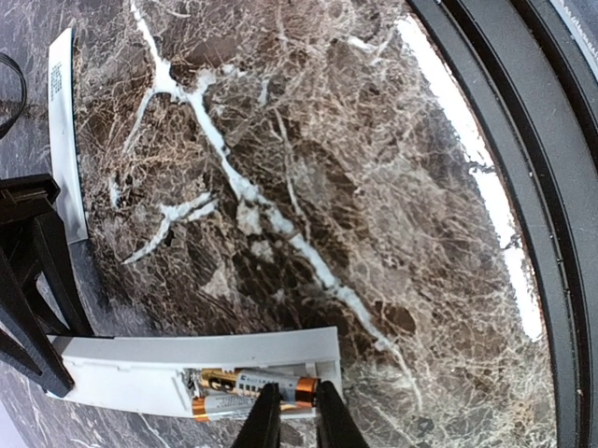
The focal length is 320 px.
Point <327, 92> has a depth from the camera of 0.114 m.
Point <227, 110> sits 0.129 m from the camera.
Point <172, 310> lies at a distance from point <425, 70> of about 0.156 m.
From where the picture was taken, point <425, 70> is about 0.101 m away.
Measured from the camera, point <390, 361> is 0.118 m away.
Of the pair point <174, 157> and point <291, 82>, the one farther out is point <174, 157>.
